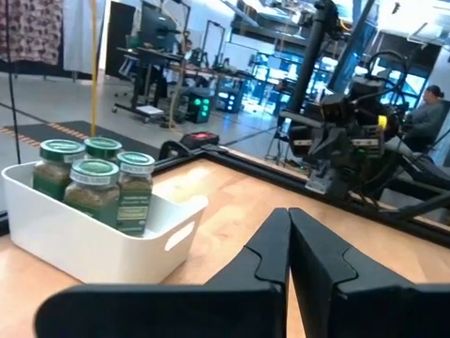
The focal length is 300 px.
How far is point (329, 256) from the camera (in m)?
0.069
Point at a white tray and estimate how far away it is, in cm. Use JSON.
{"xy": [101, 256], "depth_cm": 28.4}
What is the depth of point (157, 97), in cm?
486.0
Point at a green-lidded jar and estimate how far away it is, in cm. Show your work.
Location: (91, 196)
Edge pixels: (71, 184), (118, 196)
Size in pixels = √((118 - 71)² + (196 - 184)²) = 49 px
Actual size ≈ 4.7 cm
Depth = focal length × actual size / size in pixels = 300 × 4.7 / 49 = 28.8 cm
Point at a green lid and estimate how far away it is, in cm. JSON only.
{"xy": [60, 150], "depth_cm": 32.6}
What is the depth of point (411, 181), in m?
0.994
